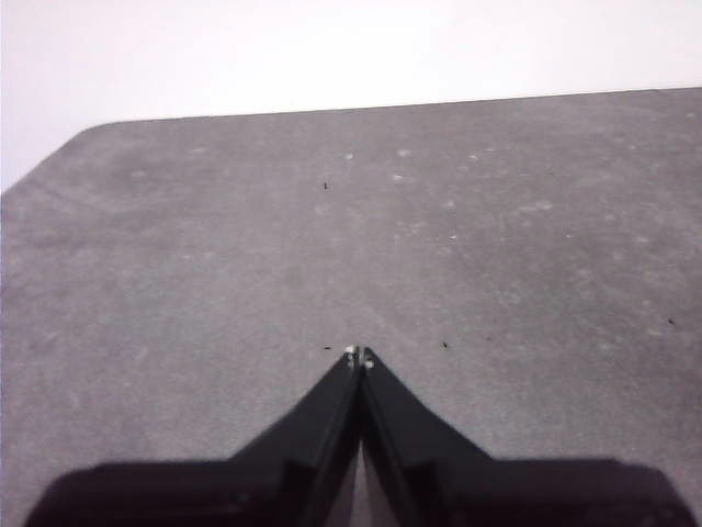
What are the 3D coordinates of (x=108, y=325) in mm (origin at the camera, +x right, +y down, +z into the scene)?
(-167, 41, 333)

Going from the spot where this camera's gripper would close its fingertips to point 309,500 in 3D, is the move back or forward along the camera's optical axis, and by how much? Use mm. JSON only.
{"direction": "back", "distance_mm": 62}

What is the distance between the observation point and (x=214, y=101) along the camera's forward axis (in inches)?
28.07

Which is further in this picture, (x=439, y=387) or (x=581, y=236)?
(x=581, y=236)

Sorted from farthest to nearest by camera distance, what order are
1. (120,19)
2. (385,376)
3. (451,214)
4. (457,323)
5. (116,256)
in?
(120,19), (451,214), (116,256), (457,323), (385,376)

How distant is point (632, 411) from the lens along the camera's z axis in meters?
0.261

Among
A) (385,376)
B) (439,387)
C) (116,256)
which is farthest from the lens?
(116,256)

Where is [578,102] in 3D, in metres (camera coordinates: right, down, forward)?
(0.319, -0.235, 0.728)

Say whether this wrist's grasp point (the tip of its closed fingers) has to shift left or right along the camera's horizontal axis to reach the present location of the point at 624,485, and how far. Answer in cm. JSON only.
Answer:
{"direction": "right", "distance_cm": 2.9}

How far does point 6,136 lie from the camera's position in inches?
27.61

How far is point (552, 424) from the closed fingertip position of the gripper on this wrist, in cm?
16.8

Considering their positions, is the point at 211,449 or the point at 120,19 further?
the point at 120,19

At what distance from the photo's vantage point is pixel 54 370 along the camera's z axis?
0.981 feet

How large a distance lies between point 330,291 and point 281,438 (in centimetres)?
27.3

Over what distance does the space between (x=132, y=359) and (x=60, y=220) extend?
23.5cm

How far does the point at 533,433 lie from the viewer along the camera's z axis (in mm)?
252

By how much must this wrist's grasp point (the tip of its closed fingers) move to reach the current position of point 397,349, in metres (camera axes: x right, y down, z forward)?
(0.024, 0.026, 0.172)

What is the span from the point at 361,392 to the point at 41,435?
9.07 inches

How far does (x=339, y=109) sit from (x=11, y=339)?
54.3 cm

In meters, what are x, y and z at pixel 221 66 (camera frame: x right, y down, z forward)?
(-0.190, -0.272, 0.688)

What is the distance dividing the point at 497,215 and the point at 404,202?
88mm

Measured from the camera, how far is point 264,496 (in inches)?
2.08

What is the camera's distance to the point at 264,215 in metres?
0.462

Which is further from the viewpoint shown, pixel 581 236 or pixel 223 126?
pixel 223 126

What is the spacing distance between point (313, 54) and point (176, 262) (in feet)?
1.393

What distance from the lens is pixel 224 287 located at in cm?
36.7

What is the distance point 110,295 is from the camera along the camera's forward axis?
0.361 m
